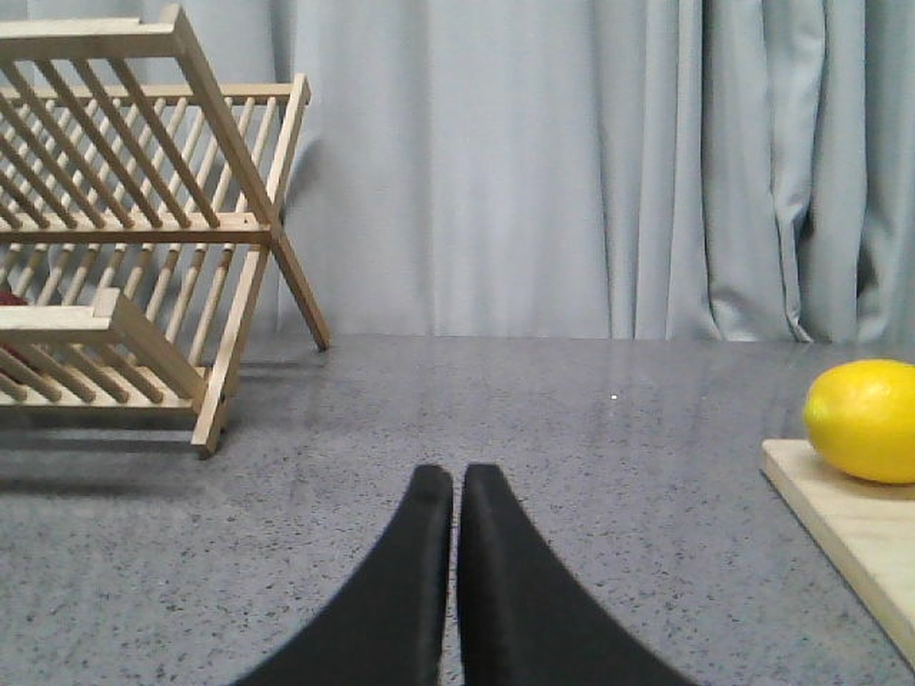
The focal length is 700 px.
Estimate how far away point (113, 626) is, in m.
0.294
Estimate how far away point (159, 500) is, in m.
0.405
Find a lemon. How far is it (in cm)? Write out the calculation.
Pixel: (859, 408)
Edge pixels: (859, 360), (859, 476)
Apparent span = 476 - 360 = 116 px
True span ≈ 6.0 cm
Depth = focal length · true span / apparent span = 700 · 6.0 / 116 = 36.2 cm
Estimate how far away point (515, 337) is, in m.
0.774
